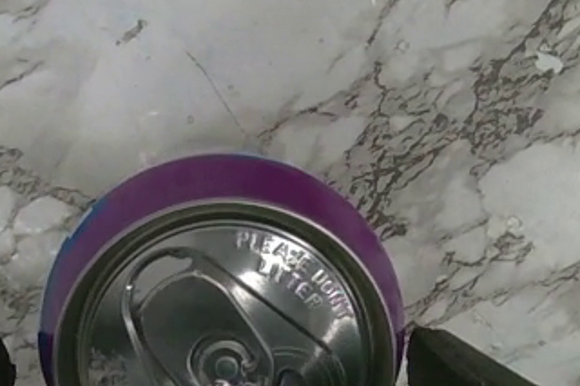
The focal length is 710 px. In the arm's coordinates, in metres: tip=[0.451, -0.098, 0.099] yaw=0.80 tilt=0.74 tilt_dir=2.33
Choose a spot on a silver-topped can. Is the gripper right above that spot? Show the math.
Silver-topped can: at (222, 337)
Spot straight below the gripper: (207, 344)
Gap right in the image ≈ 0.002 m
Gap up in the image ≈ 0.011 m
Image right, in the arm's axes = (cos(yaw), sin(yaw)) = (cos(0.80), sin(0.80)) = (0.697, 0.717)
Image up, in the arm's axes = (-sin(yaw), cos(yaw)) = (-0.717, 0.697)
Move = gap right × image right + gap up × image up = 0.002 × (0.697, 0.717) + 0.011 × (-0.717, 0.697) = (-0.006, 0.009) m
Target = tip + move = (0.451, -0.098) + (-0.006, 0.009) = (0.445, -0.089) m
Distance to move = √((-0.006)² + 0.009²) = 0.011 m
Lined up (within 0.02 m)? 0.011 < 0.02, so yes
